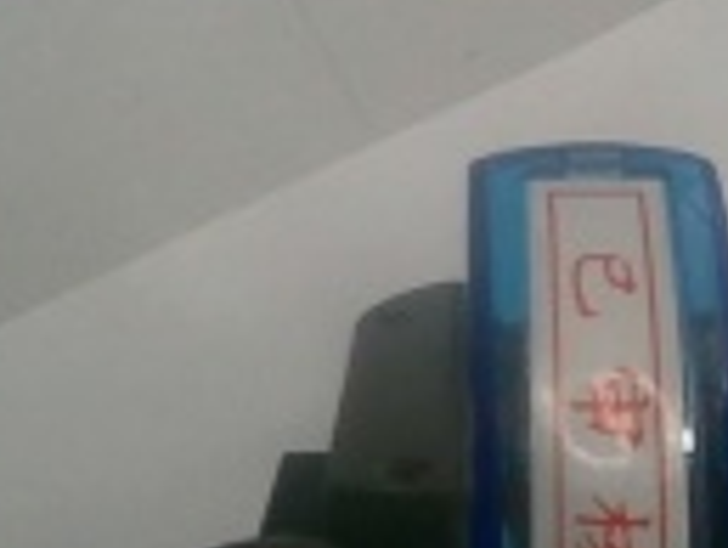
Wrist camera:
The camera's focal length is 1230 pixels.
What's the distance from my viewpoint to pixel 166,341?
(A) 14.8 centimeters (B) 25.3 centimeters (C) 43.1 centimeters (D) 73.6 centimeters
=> A
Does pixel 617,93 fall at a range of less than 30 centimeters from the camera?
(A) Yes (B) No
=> A
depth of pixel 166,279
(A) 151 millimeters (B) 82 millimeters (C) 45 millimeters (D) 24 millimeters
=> A
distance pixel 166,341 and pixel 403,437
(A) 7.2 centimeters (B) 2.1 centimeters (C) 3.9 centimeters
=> A
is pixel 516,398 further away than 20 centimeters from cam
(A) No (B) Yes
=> A
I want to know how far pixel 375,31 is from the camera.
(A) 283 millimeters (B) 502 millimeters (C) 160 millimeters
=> C
